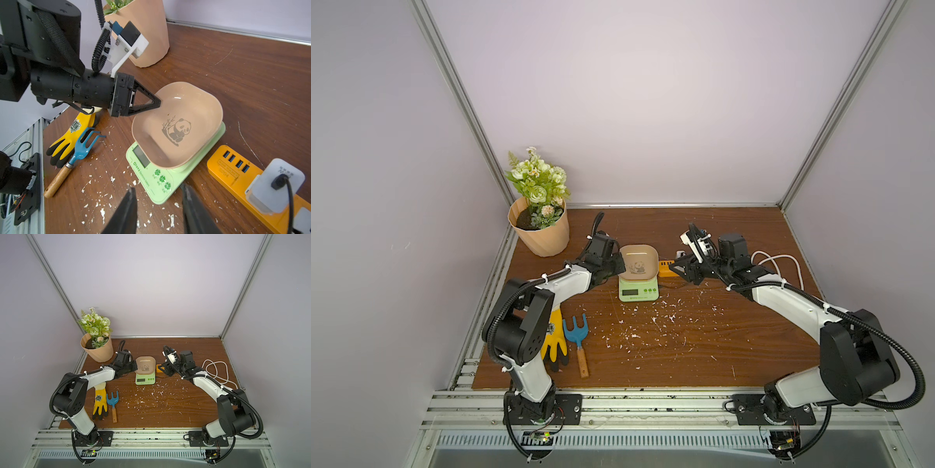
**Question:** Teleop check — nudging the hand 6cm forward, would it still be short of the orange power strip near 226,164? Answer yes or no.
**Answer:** Yes.

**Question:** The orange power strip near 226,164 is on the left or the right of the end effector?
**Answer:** right

